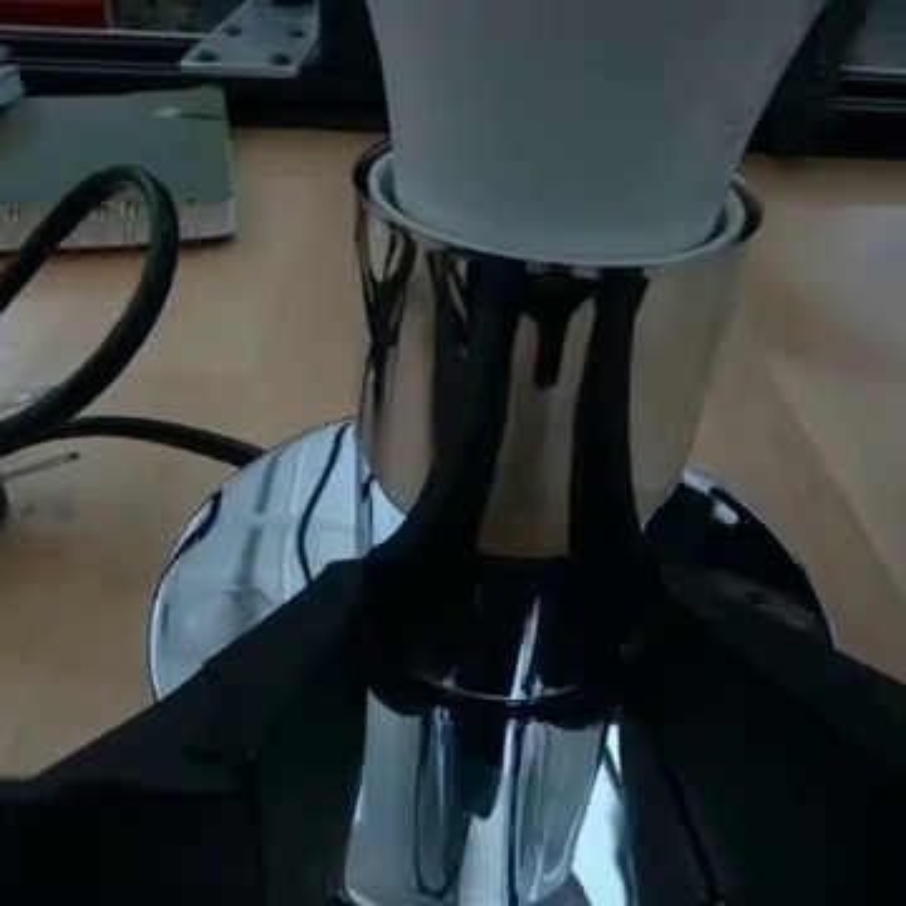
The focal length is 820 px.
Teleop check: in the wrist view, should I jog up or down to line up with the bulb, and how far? 5.9 cm up in the tool frame.
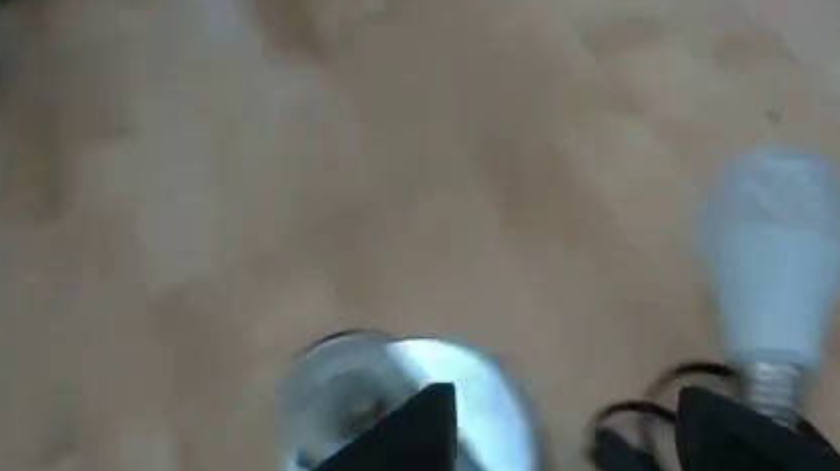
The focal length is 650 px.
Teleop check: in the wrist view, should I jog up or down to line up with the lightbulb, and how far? 0.2 cm up in the tool frame.
